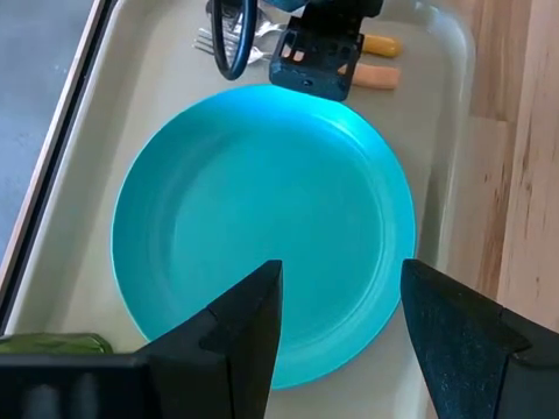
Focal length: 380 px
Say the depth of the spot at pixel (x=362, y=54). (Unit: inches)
Around 14 in.
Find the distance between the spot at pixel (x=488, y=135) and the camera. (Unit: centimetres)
Around 33 cm.
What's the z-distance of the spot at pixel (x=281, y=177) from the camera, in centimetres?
Around 34 cm.
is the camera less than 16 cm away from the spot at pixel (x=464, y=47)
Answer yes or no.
No.
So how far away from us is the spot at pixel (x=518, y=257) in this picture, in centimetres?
Around 30 cm.
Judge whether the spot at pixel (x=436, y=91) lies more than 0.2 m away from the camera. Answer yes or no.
Yes.
